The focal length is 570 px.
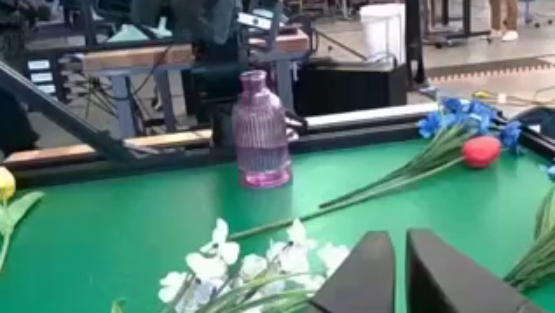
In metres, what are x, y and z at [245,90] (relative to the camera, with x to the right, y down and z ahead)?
(-0.035, -0.076, 0.657)

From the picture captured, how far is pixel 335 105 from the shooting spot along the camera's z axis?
2.967m

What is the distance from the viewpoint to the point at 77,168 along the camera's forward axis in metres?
0.748

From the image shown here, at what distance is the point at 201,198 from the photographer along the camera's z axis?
2.113ft

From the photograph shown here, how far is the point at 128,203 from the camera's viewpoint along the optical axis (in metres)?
0.647

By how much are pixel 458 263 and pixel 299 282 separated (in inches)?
13.77

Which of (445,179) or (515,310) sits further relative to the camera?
(445,179)

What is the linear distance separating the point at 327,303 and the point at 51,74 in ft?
7.387

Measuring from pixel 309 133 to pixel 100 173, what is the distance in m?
0.286

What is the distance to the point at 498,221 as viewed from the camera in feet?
1.697

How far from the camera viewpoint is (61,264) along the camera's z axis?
1.708 feet

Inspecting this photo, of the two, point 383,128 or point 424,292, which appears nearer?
point 424,292

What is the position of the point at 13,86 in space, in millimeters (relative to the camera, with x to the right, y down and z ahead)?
(-321, -85, 727)

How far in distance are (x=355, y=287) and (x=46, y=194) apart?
68.2 centimetres

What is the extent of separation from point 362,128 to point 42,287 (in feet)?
1.546

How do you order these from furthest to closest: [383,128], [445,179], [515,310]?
1. [383,128]
2. [445,179]
3. [515,310]

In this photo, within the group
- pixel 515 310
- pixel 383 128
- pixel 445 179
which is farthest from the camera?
pixel 383 128

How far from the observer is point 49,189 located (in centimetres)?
71.7

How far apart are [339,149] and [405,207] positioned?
0.214m

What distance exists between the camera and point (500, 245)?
1.558 feet

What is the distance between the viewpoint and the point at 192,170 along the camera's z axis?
73.2 cm

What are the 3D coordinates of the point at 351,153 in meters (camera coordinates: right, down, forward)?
(0.100, -0.005, 0.742)
